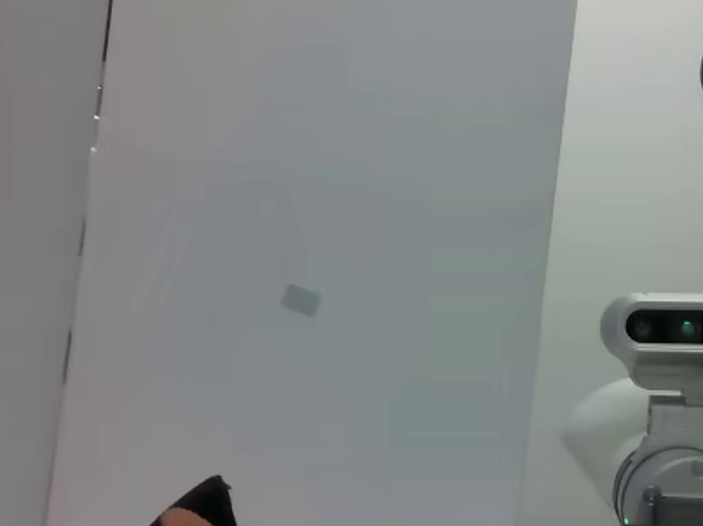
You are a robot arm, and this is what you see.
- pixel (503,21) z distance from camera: 87.6 centimetres
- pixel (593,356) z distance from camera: 183.9 centimetres
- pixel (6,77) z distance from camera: 80.7 centimetres
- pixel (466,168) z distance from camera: 87.9 centimetres
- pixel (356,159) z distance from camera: 89.3 centimetres
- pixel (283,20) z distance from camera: 90.4 centimetres
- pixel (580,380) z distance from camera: 184.3 centimetres
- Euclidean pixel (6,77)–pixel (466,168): 35.9 centimetres
